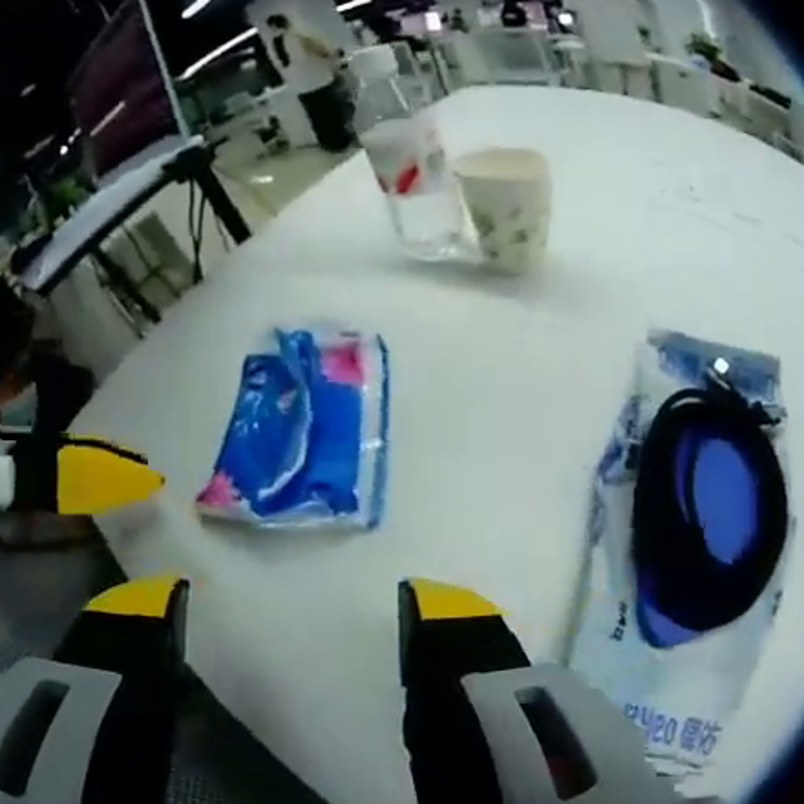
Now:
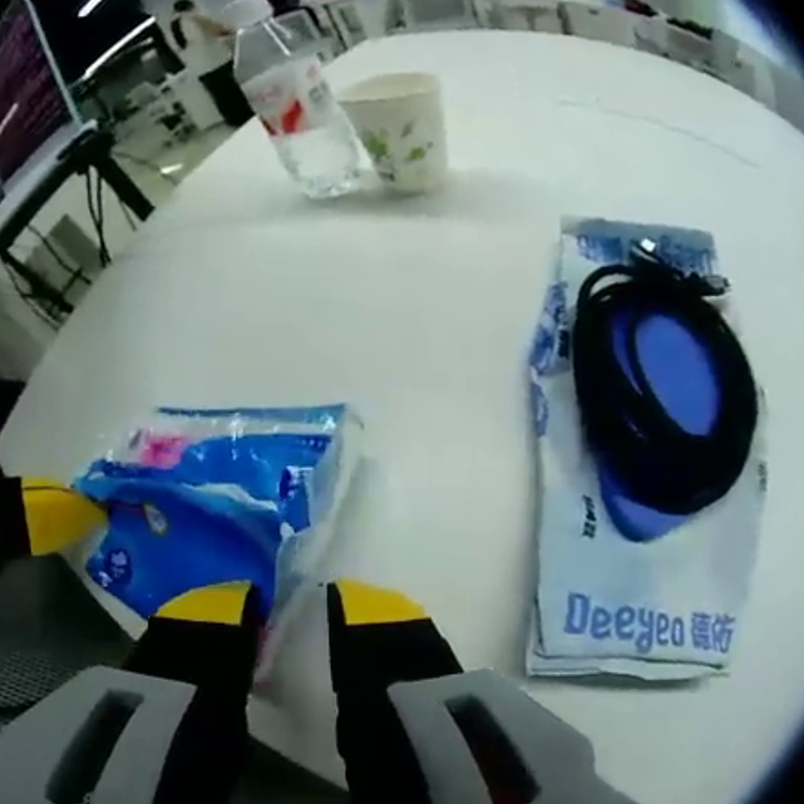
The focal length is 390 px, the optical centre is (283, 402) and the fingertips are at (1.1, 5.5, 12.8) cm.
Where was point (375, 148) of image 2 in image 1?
[484, 225]
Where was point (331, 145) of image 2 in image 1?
[440, 211]
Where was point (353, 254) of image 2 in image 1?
[448, 331]
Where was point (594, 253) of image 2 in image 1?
[672, 367]
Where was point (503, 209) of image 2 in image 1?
[594, 303]
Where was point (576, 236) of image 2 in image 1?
[658, 349]
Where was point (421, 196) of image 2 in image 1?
[518, 277]
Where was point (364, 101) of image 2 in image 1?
[478, 177]
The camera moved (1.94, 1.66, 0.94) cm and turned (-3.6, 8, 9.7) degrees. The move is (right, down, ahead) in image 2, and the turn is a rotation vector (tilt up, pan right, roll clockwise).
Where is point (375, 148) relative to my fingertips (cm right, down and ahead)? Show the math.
Same point in image 1: (484, 225)
Lens distortion: too large to triangulate
Depth by eye ≈ 21.6 cm
Right of the camera ≈ 6.2 cm
Down from the camera ≈ -17.0 cm
From the fingertips = (right, down, depth) - fingertips = (6.2, -17.0, 21.6) - (1.1, 5.5, 12.8) = (5.1, -22.5, 8.8) cm
Is that point where the fingertips would close? no
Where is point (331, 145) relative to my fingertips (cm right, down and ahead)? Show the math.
Same point in image 1: (440, 211)
Lens distortion: too large to triangulate
Depth by eye ≈ 23.8 cm
Right of the camera ≈ 3.5 cm
Down from the camera ≈ -18.8 cm
From the fingertips = (right, down, depth) - fingertips = (3.5, -18.8, 23.8) - (1.1, 5.5, 12.8) = (2.4, -24.3, 11.0) cm
Is that point where the fingertips would close? no
